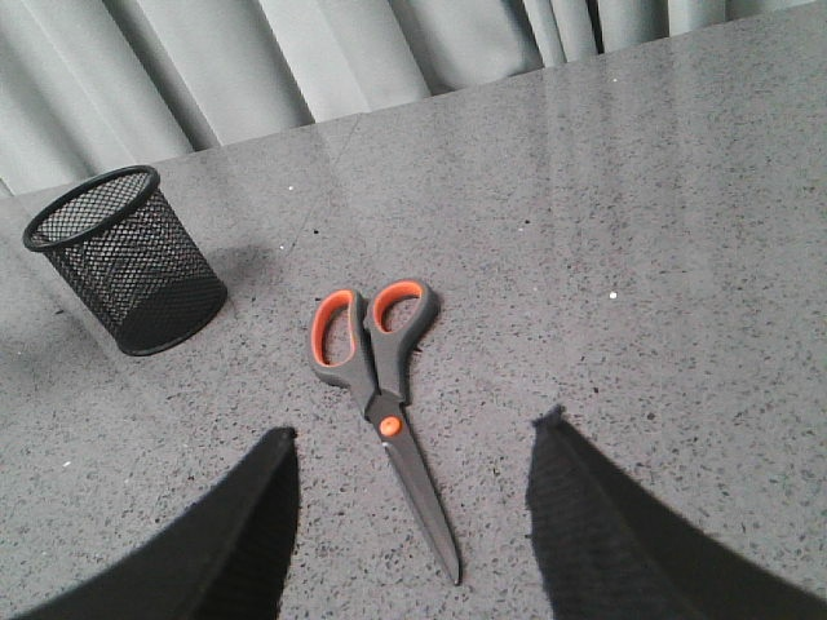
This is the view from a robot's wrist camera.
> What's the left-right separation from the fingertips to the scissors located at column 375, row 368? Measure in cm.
left: 2.1
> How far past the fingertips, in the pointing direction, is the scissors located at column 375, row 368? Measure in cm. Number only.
20.3
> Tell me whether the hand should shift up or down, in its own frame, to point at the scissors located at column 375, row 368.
down
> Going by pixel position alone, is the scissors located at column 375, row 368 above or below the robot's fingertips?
above
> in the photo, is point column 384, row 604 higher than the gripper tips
no
